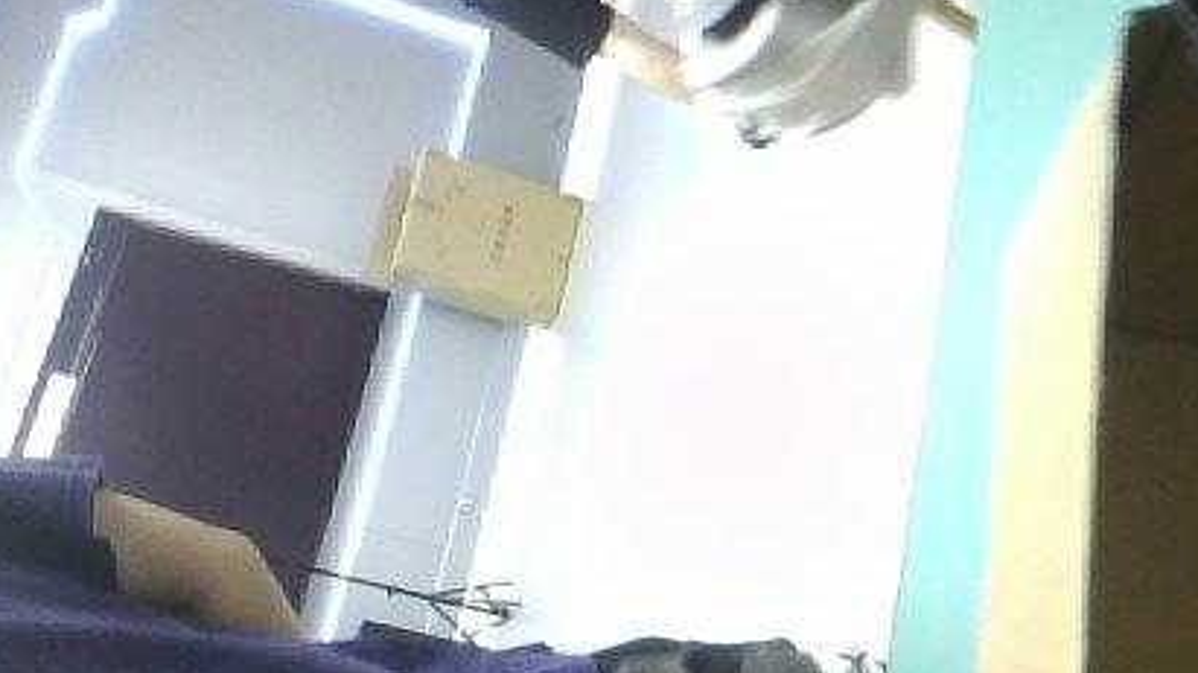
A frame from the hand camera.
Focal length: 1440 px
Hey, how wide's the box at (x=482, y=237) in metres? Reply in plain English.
The width across the box at (x=482, y=237) works out to 0.71 metres.
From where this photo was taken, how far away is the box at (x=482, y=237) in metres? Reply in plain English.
By my estimate, the box at (x=482, y=237) is 5.33 metres from the camera.
